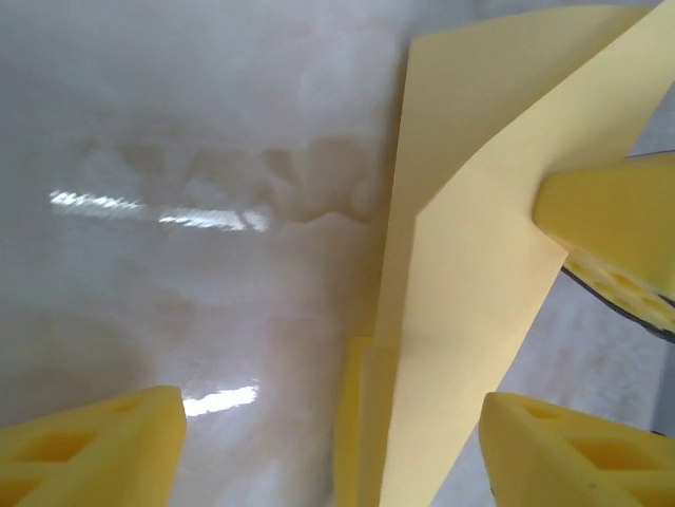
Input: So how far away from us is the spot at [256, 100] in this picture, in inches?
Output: Somewhere near 4.3 in.
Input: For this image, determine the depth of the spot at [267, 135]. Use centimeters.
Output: About 11.2 cm.
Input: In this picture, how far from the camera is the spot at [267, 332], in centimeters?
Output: The depth is 12.3 cm.
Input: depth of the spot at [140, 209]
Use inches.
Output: 3.7 in or so.
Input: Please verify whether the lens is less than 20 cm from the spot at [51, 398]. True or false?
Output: true
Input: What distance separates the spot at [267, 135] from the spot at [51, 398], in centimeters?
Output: Estimated: 8.0 cm.
